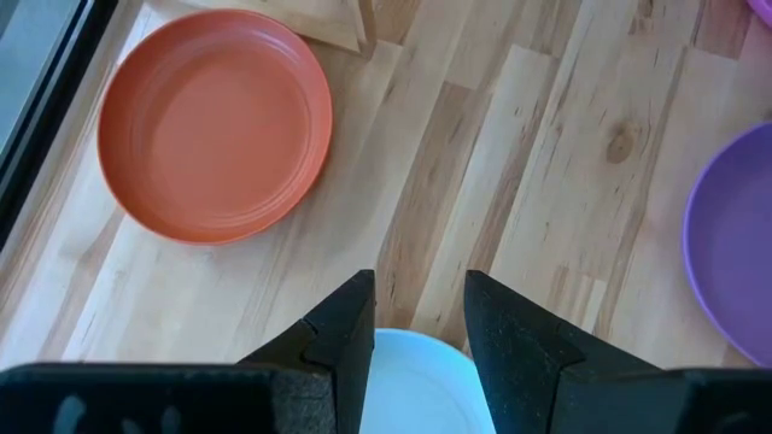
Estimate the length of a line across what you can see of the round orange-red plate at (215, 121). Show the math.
True size ≈ 19.6 cm
Edge pixels: (99, 127), (331, 127)
Size in the image = 331 − 99 = 232 px
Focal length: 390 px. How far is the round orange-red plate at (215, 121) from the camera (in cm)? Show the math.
Distance from the camera = focal length × true size / size in the image = 390 × 19.6 / 232 = 32.9 cm
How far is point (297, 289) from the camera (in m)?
0.323
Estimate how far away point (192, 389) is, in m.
0.035
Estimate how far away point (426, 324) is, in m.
0.312
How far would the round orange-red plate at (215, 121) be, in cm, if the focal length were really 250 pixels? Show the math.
Distance from the camera = focal length × true size / size in the image = 250 × 19.6 / 232 = 21.1 cm
